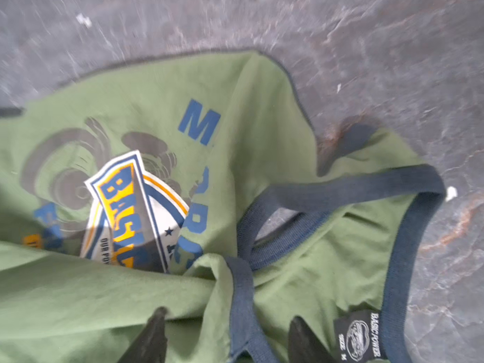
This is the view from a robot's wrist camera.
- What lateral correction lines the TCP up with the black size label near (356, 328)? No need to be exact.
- 103 millimeters right.
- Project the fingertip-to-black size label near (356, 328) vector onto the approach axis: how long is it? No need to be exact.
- About 59 millimeters.
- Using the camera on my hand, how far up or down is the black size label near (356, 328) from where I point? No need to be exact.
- 88 millimeters down.
